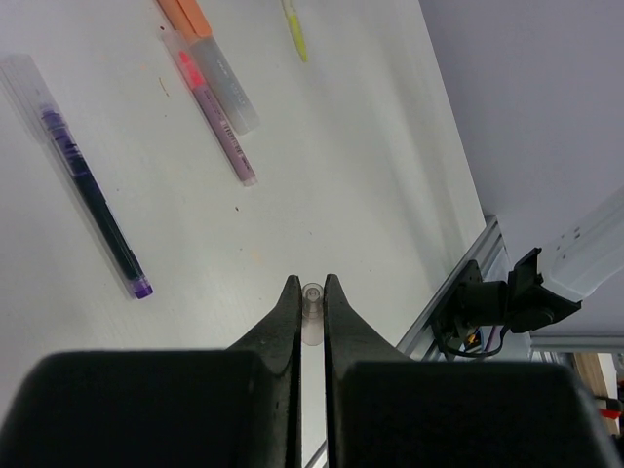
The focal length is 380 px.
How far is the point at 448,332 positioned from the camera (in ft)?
1.67

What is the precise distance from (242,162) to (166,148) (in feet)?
0.18

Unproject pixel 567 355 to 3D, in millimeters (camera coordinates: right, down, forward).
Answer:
(660, 315, 997)

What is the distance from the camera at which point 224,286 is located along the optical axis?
0.27 m

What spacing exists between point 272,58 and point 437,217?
0.34 meters

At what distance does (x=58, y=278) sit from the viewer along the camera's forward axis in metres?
0.20

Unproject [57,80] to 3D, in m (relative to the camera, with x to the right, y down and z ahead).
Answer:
(-0.145, -0.086, 0.210)

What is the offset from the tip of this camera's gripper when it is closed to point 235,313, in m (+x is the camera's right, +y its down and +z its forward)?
(-0.057, 0.037, 0.124)

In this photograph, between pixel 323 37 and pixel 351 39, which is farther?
pixel 351 39

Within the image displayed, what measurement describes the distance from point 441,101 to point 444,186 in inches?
6.61

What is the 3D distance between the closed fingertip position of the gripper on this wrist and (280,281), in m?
0.17

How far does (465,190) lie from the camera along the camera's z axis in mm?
686

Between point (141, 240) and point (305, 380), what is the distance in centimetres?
18.1

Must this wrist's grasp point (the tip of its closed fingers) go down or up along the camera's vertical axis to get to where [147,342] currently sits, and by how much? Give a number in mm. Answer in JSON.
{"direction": "down", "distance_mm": 44}

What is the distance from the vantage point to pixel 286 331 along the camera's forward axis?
0.09 m

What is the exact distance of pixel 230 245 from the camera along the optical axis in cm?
28.0

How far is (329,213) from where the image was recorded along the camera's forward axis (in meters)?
0.38

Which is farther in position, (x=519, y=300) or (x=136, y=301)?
(x=519, y=300)

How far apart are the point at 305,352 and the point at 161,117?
0.22 meters

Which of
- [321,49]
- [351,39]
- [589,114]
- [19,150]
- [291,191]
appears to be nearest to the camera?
[19,150]

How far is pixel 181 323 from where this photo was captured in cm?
24.2

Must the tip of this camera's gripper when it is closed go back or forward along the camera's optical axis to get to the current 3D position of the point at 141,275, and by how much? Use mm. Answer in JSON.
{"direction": "forward", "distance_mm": 73}

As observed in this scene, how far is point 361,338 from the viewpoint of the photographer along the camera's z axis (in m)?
0.09

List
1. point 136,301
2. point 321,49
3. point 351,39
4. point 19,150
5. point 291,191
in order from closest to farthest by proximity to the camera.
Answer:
point 19,150
point 136,301
point 291,191
point 321,49
point 351,39

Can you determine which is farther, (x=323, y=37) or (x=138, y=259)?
(x=323, y=37)

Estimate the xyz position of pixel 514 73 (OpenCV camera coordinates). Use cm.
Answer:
(35.4, -29.2, 68.1)

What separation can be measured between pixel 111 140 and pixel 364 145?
28.5cm
